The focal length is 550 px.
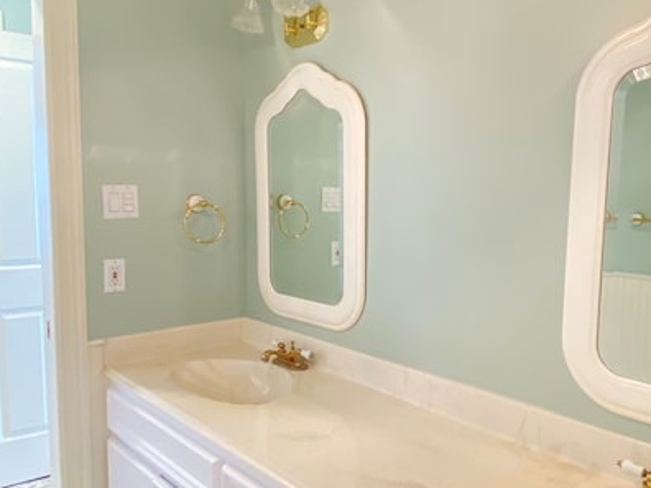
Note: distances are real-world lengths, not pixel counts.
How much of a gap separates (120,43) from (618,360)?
6.10 feet

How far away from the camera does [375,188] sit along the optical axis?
5.76 ft

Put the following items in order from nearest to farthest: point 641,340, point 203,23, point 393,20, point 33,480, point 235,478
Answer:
point 641,340 → point 235,478 → point 393,20 → point 203,23 → point 33,480

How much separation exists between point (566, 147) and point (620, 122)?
0.13 metres

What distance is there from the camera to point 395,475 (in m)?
1.21

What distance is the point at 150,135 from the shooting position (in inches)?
83.1

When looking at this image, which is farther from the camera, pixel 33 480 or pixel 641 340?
pixel 33 480

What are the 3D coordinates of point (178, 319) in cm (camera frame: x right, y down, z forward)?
(-55, 29, 221)

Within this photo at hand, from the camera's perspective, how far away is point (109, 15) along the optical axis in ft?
6.54

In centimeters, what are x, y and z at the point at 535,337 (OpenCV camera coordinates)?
(53, 24, 134)

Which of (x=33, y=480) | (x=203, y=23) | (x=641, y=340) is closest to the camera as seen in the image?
(x=641, y=340)

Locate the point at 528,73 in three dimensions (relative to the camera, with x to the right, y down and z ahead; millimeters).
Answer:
(501, -421, 1319)

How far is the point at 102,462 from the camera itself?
2.11m

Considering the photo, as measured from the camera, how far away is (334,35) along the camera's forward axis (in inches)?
73.2

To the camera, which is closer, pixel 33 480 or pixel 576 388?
pixel 576 388

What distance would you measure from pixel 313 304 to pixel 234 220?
0.55 m

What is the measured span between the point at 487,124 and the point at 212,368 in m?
1.32

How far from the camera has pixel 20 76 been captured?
2768 mm

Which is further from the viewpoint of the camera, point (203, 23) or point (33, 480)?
point (33, 480)

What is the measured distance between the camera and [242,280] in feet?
7.78

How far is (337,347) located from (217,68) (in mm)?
1180

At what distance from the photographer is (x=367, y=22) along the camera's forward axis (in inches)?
68.4

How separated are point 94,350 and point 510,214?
1.49m
